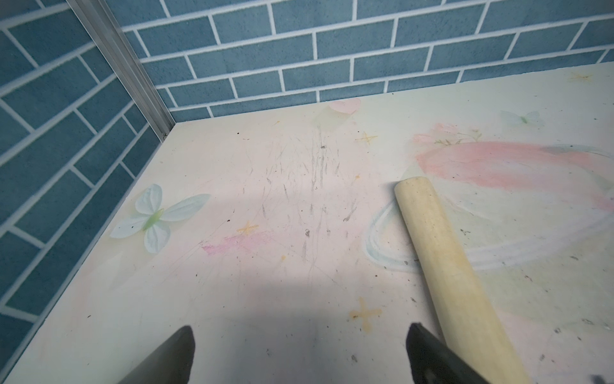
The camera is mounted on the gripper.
**Question:** Can you confirm the handle at column 474, row 332 lies to the right of the end effector?
**Answer:** yep

**Question:** How much does the wrist need to advance for the fingertips to be even with the handle at column 474, row 332? Tell me briefly.
**Answer:** 0.023 m forward.

**Question:** how far up or down should you move the gripper, in its own frame, to line up on the handle at column 474, row 332? Tell me briefly.
**Answer:** Move 0.038 m down.

